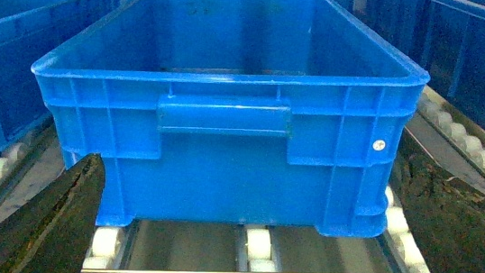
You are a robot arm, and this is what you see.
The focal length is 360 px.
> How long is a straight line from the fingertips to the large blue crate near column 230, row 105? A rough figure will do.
7 in.
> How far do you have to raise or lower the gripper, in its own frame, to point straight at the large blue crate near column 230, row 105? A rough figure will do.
Down 3 in.
